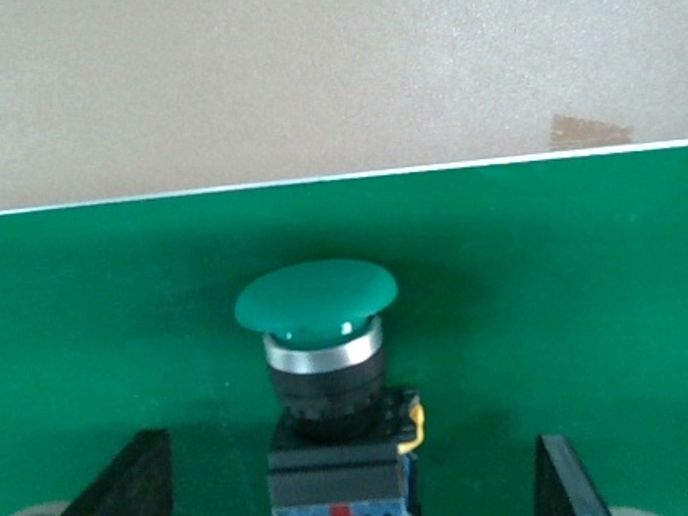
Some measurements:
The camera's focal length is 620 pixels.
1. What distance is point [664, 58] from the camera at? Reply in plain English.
Maybe 21.1 centimetres.
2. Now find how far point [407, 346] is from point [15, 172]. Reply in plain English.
Roughly 18.0 centimetres.
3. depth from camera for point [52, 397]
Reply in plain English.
About 18.5 centimetres from the camera.
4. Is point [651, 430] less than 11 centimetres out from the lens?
No
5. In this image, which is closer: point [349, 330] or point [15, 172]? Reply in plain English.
The nearer one is point [349, 330].
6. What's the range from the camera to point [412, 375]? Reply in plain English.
Around 16.9 centimetres.
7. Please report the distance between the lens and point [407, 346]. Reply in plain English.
It's 16.8 centimetres away.
